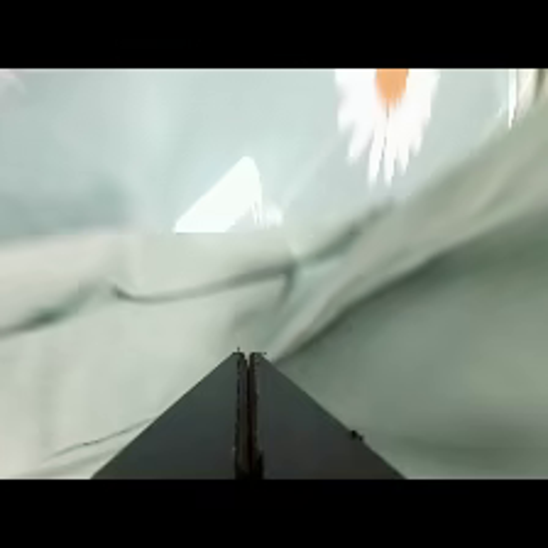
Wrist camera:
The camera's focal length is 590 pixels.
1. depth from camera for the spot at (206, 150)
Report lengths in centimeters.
About 25.8cm
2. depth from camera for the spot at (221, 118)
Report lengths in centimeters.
About 25.9cm
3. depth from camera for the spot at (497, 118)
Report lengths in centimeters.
About 49.6cm
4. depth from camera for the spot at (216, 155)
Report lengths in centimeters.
About 26.3cm
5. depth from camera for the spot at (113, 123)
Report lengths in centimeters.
About 21.9cm
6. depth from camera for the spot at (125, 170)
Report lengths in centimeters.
About 22.9cm
